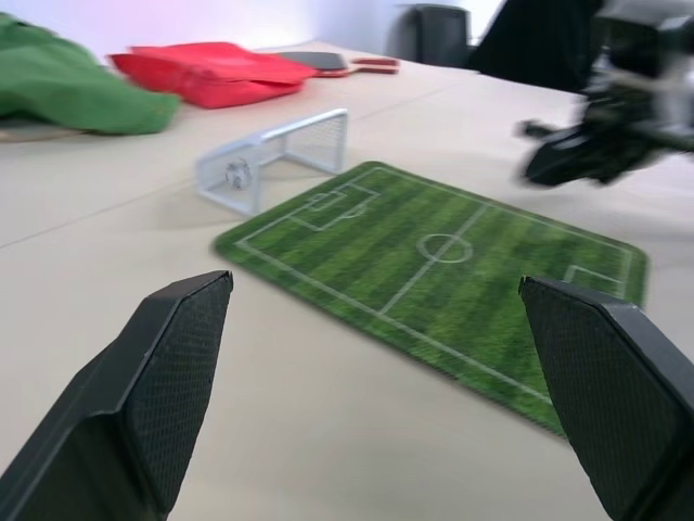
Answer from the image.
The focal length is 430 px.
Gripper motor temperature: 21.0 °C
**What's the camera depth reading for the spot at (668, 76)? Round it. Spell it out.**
twenty-six centimetres

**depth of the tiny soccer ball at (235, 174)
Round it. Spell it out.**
thirty-two centimetres

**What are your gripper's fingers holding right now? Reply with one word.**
Nothing

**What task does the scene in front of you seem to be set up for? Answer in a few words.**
Playing miniature tabletop soccer

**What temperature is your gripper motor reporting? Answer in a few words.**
21.0 °C

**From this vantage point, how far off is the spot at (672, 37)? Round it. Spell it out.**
twenty-five centimetres

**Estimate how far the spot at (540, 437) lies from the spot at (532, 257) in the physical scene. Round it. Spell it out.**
fourteen centimetres

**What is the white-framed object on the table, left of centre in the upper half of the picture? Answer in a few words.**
A toy soccer goal

